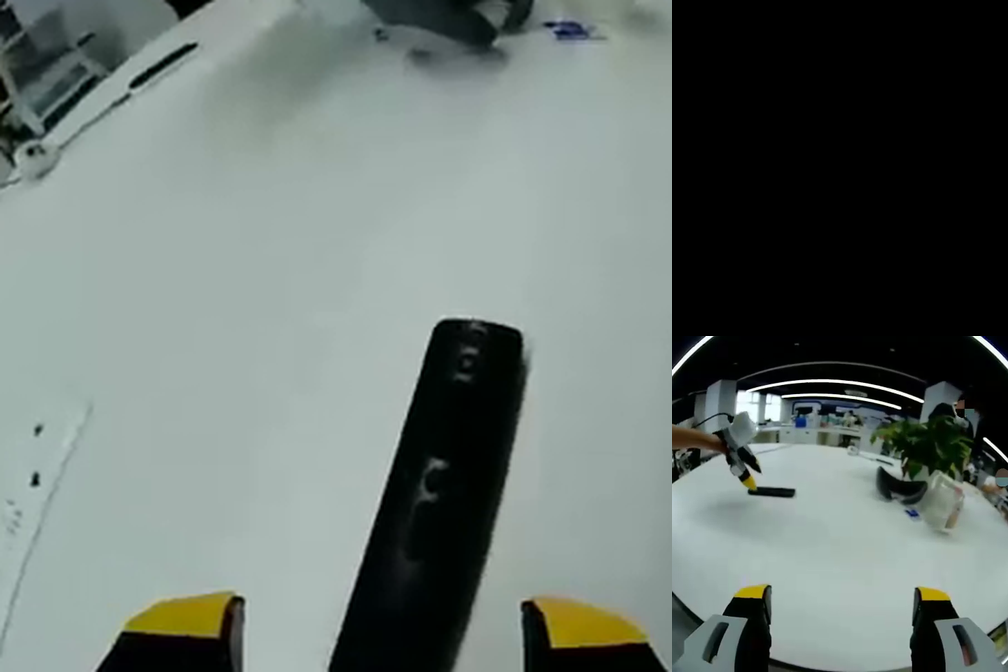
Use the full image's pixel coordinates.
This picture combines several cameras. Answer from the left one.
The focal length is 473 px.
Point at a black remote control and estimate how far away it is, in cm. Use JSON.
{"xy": [428, 510], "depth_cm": 15.8}
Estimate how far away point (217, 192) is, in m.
0.30
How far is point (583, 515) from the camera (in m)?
0.16
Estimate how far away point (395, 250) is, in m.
0.23
